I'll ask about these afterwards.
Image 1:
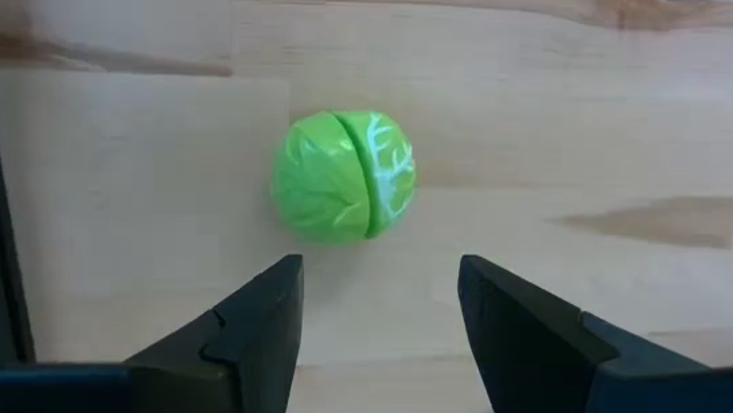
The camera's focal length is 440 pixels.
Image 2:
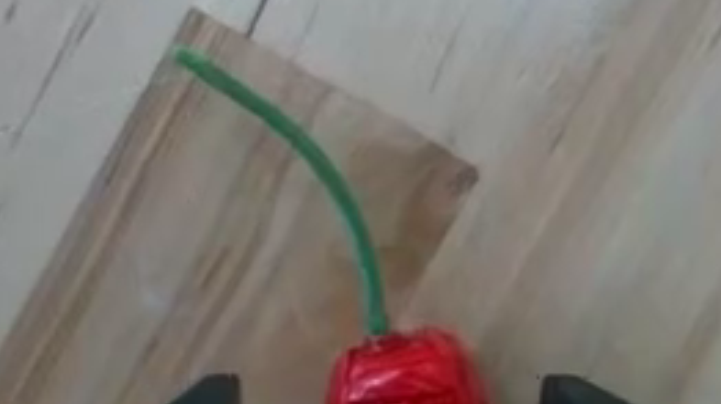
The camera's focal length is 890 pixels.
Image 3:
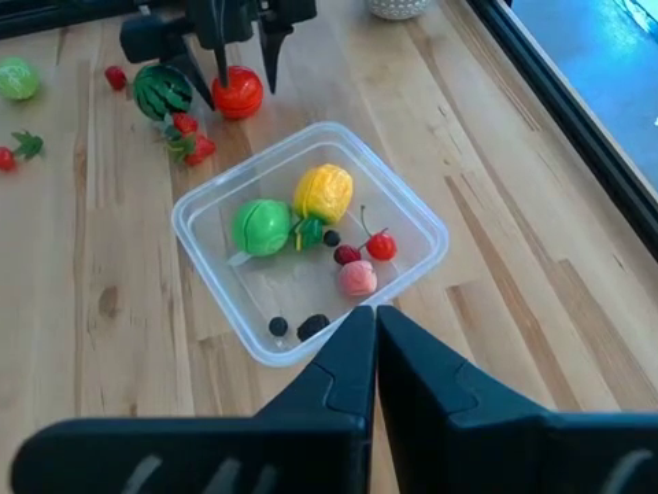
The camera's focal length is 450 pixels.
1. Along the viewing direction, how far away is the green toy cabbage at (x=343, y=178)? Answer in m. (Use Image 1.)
It's 0.149 meters away.
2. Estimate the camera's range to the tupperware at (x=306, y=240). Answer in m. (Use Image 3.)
Approximately 0.398 meters.
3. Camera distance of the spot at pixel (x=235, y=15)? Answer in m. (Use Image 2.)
Around 0.118 meters.
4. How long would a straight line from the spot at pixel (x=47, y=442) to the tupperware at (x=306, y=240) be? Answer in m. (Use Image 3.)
Estimated: 0.362 meters.
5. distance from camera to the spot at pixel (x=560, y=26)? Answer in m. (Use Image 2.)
It's 0.120 meters away.
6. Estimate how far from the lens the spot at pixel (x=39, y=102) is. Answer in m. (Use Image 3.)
Looks like 0.524 meters.
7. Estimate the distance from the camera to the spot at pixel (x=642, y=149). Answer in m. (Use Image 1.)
That's 0.220 meters.
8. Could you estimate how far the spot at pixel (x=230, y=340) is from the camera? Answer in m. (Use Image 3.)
Estimated at 0.372 meters.
